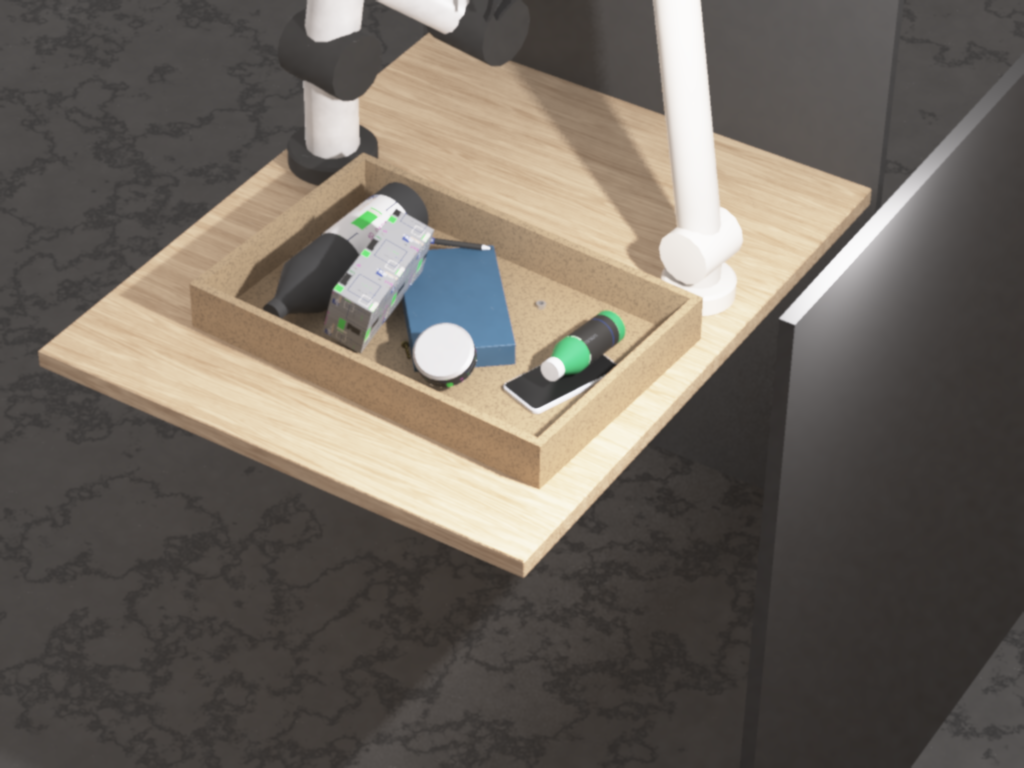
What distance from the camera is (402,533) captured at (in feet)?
15.874

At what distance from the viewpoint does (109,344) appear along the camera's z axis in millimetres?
4141

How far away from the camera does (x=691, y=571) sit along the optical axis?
4.776m

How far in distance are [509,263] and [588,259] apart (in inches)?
5.87

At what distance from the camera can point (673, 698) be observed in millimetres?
4551

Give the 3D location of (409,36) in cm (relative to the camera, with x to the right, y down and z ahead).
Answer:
(-20.9, -71.0, 601.2)

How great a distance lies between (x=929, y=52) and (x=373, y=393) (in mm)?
2337

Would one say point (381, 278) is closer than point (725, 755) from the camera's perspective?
Yes

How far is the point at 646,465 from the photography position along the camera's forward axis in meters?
4.979

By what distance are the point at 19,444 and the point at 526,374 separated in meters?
1.262

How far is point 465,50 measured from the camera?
4.337 m

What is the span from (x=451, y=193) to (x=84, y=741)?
100.7cm

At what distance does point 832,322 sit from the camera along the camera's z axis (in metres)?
3.413

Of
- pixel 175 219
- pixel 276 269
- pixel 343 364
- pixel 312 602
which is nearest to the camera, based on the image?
pixel 343 364

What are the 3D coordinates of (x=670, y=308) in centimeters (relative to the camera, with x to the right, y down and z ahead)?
(22.4, -10.6, 415.1)

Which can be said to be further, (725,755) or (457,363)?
(725,755)

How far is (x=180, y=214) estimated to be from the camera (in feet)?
18.119
